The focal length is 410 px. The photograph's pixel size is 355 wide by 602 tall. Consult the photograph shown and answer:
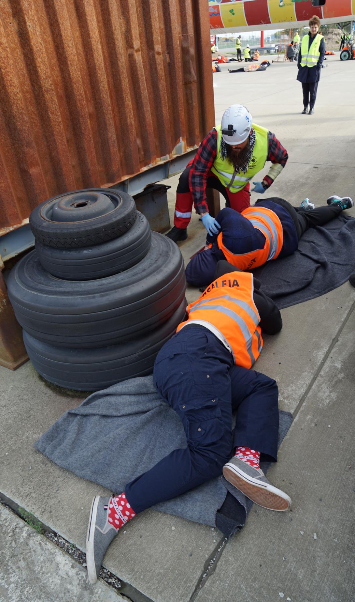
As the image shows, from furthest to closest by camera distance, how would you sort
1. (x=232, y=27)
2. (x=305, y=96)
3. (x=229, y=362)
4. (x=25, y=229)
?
(x=232, y=27) → (x=305, y=96) → (x=25, y=229) → (x=229, y=362)

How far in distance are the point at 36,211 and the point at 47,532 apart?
174cm

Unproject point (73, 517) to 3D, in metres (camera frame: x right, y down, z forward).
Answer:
(-0.48, 1.01, 1.92)

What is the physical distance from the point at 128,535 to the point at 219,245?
2242 millimetres

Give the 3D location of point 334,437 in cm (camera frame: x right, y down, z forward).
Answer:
(82, 71, 217)

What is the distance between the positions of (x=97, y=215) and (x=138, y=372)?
986 mm

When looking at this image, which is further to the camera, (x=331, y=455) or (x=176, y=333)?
(x=176, y=333)

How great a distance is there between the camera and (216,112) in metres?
10.7

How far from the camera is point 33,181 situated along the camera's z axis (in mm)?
2764

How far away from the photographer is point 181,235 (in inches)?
175

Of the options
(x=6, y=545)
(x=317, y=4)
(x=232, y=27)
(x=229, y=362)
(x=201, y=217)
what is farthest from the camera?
(x=232, y=27)

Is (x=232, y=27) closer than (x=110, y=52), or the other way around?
(x=110, y=52)

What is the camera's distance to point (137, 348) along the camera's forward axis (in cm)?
250

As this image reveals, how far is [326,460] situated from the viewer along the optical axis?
2049 millimetres

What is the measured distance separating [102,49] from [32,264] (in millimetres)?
1721

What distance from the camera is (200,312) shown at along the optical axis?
2369mm

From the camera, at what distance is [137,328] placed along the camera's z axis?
2.42 metres

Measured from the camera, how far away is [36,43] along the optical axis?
101 inches

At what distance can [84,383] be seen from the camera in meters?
2.52

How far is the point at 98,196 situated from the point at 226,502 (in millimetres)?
1889

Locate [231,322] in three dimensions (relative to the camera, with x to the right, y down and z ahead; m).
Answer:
(0.30, 0.12, 2.30)

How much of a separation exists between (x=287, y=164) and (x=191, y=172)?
2.85 meters

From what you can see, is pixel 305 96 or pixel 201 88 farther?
pixel 305 96
